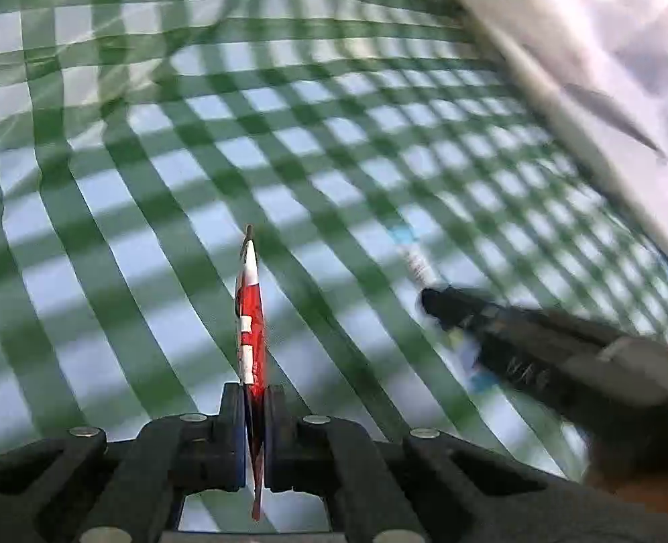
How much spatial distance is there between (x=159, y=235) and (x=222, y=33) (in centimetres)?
23.1

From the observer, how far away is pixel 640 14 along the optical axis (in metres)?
0.648

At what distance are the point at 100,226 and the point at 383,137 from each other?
0.288m

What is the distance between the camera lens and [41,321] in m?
0.251

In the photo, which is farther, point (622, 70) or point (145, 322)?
point (622, 70)

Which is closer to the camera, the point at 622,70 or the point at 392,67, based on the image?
the point at 392,67

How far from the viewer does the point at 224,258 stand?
0.329 m

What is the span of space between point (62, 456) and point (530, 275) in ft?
1.485

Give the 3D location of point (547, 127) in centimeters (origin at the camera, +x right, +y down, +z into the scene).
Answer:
(32.0, -20.8, 66.8)

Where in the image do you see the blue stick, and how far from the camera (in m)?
[411, 256], 0.403 m

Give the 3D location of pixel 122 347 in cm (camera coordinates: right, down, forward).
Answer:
(-12.1, 4.4, 26.7)

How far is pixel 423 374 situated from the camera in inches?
13.53

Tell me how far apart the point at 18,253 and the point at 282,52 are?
0.340 meters

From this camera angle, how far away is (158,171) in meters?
0.344

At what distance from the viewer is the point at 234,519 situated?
0.787 ft

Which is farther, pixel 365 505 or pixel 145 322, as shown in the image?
pixel 145 322

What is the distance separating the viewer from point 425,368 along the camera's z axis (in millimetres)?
347

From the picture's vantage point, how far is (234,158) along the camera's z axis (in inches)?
15.03
